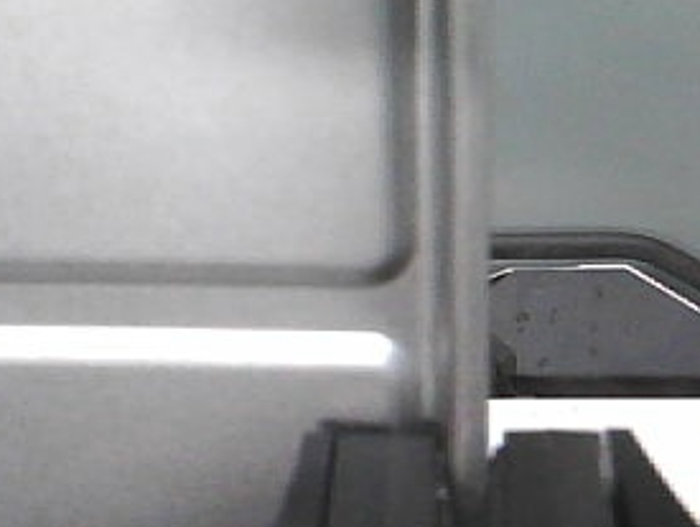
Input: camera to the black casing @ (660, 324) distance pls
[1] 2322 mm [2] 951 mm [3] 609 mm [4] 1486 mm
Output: 2
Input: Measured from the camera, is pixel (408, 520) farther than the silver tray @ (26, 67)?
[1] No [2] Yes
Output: 1
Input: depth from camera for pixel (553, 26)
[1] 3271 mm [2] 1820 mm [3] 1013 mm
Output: 3
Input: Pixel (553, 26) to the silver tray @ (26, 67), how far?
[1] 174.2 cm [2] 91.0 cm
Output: 2
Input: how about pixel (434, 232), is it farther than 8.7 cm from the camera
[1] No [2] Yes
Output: 2
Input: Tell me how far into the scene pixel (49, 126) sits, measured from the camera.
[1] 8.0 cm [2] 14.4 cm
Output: 2
